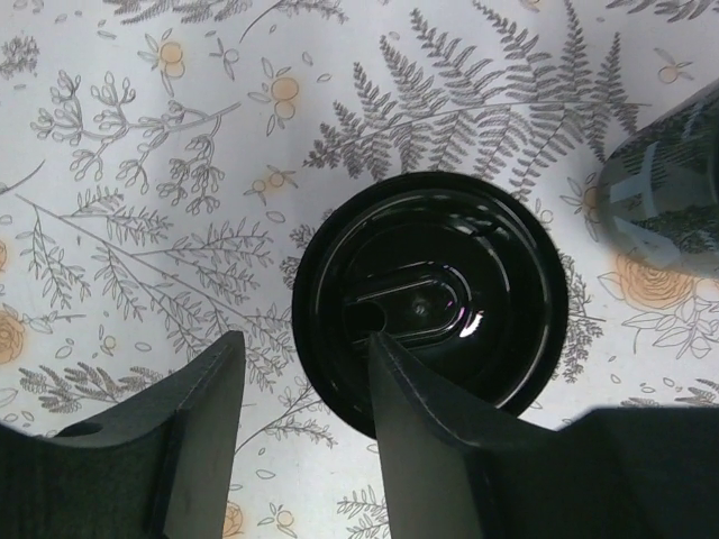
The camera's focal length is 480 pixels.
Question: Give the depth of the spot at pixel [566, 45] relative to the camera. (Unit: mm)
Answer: 237 mm, roughly.

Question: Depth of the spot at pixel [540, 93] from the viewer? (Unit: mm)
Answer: Close to 236 mm.

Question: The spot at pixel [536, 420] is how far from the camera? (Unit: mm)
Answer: I'd say 236 mm.

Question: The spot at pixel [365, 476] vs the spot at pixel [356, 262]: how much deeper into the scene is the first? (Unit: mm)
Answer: 68 mm, approximately.

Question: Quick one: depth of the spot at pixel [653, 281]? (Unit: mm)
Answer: Looks like 239 mm.

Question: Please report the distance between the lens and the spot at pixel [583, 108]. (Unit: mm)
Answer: It's roughly 238 mm from the lens.

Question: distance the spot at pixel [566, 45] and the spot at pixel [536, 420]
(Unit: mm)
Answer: 178 mm

